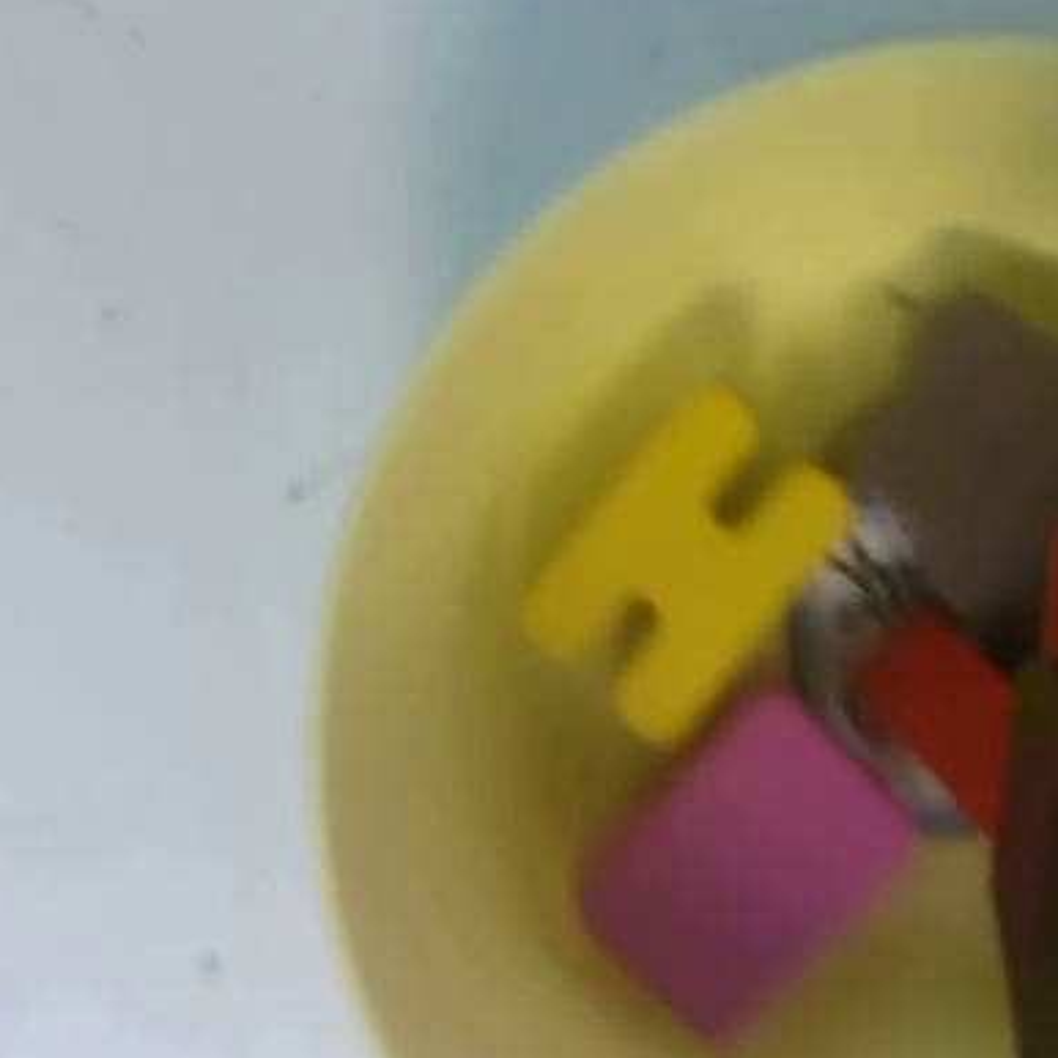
- The pink block at (768,837): how wide?
- 0.03 m
- need distance the yellow bowl at (738,248) to the pink block at (768,837)
- 0.07 m
- Depth to the pink block at (768,837), please.
- 0.19 m
